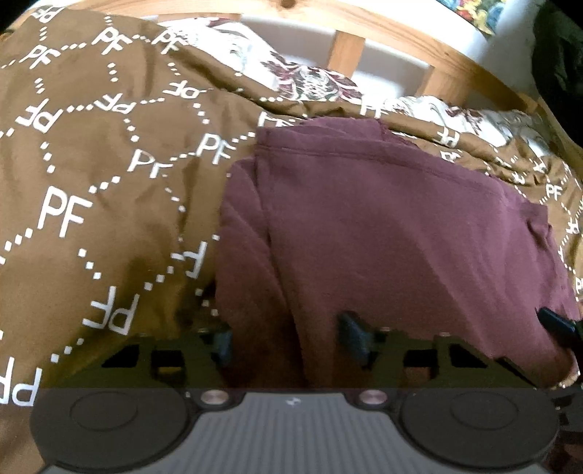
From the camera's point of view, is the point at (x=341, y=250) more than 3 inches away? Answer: Yep
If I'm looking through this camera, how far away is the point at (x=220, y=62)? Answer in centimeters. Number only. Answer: 22.2
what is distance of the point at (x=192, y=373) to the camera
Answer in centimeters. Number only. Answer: 6.9
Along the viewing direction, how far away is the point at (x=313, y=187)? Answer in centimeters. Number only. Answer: 18.6
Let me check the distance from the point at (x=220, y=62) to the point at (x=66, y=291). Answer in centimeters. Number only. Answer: 25.1
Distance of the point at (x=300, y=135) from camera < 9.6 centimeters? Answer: Nope
